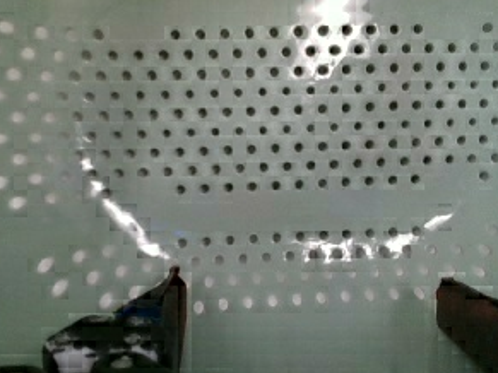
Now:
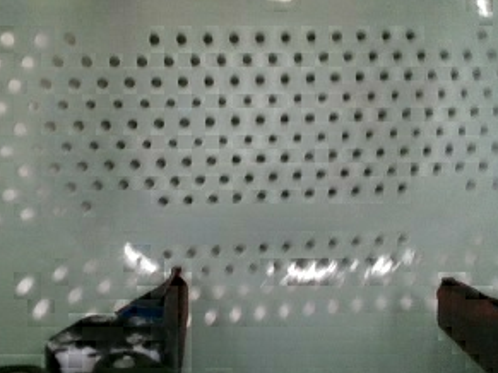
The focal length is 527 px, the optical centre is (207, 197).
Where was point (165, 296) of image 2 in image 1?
on the gripper
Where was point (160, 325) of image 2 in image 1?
on the gripper
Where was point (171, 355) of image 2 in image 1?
on the gripper
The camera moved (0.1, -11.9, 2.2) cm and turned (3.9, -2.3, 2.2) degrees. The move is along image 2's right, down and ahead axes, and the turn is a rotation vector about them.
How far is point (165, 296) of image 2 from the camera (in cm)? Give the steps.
Match in image 1: it moves with the camera, so can't triangulate
Depth by eye ~ 13.9 cm
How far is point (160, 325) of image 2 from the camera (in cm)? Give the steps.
Match in image 1: it moves with the camera, so can't triangulate
Depth by eye ~ 12.1 cm
